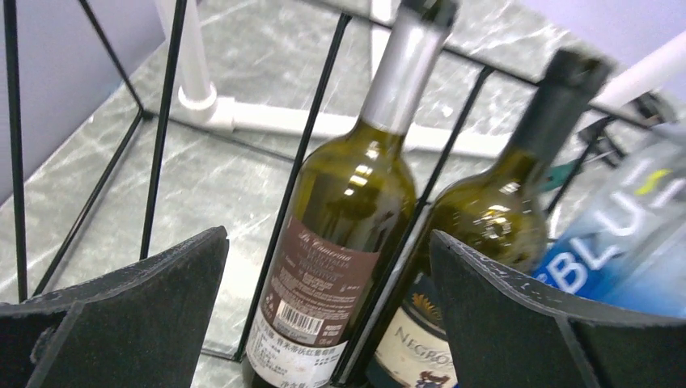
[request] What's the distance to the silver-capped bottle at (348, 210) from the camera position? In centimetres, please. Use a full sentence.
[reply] The camera sees the silver-capped bottle at (348, 210) at a depth of 18.4 centimetres.
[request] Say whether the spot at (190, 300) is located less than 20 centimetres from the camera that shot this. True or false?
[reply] True
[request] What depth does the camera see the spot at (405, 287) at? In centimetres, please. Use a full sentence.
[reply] The distance from the camera to the spot at (405, 287) is 22.5 centimetres.
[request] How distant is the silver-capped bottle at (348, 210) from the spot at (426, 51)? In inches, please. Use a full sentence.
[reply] As the crow flies, the spot at (426, 51) to the silver-capped bottle at (348, 210) is 3.5 inches.
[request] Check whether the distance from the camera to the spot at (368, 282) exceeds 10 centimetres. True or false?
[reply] True
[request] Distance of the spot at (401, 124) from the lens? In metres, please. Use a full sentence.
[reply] Seen from the camera, the spot at (401, 124) lies at a depth of 0.182 metres.
